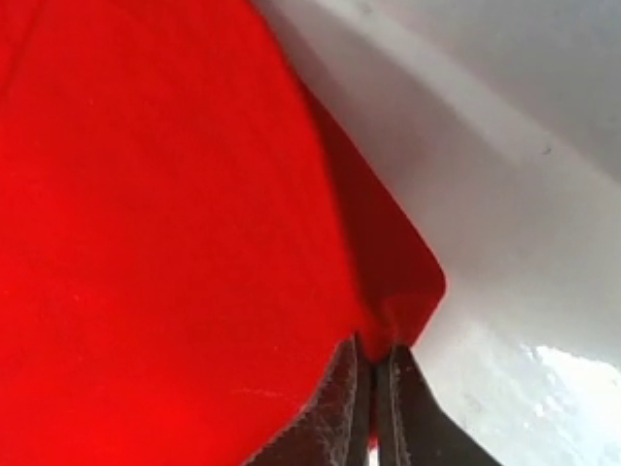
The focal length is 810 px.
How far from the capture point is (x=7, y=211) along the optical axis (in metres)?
0.197

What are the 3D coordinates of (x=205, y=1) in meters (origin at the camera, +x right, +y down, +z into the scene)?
(-0.021, -0.047, 0.166)

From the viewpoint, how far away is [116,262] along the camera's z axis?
0.616ft

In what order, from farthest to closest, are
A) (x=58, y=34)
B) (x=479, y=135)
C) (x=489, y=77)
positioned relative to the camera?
1. (x=58, y=34)
2. (x=479, y=135)
3. (x=489, y=77)

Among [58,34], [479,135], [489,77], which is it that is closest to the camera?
[489,77]

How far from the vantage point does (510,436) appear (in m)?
0.170

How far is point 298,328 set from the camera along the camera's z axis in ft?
0.560

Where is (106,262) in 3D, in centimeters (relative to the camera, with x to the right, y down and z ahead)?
(-4.6, 0.7, 18.9)

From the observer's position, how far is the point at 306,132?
16.1cm

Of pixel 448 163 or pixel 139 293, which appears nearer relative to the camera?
pixel 448 163

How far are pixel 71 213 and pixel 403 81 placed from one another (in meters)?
0.083

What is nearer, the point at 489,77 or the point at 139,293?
the point at 489,77

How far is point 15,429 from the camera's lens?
211 millimetres

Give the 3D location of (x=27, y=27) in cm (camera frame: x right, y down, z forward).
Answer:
(-6.1, -4.5, 18.2)

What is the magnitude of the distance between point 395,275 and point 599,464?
5.8 cm

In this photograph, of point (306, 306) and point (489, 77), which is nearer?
point (489, 77)

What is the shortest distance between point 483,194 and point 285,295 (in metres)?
0.046

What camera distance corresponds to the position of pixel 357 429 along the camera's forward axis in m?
0.102

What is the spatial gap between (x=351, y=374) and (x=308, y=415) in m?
0.019

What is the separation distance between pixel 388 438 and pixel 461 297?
2.86 inches

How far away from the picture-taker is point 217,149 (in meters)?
0.170

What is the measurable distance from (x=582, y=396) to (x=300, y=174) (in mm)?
73

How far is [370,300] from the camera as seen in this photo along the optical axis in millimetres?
159
